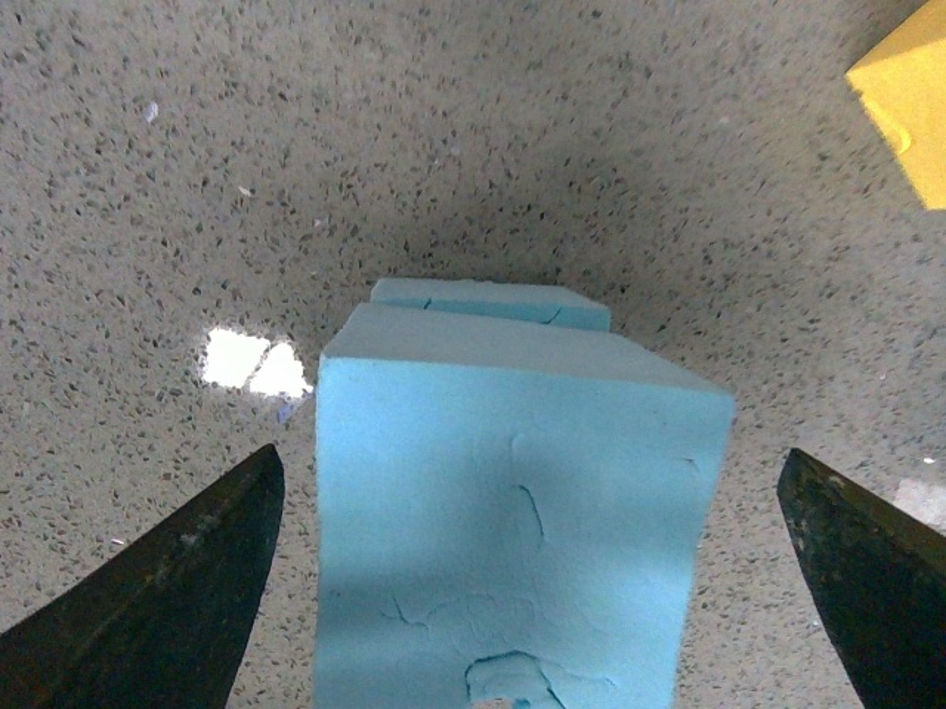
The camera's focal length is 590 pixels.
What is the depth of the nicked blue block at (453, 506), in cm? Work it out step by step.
True size ≈ 5.8 cm
Endpoints: (317, 506), (706, 508)
Size in the image = √((706 − 317)² + (508 − 506)²) = 389 px
Distance from the camera = focal length × true size ÷ size in the image = 590 × 5.8 ÷ 389 = 8.8 cm
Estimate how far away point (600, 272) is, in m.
0.198
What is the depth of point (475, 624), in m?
0.089
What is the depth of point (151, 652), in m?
0.066
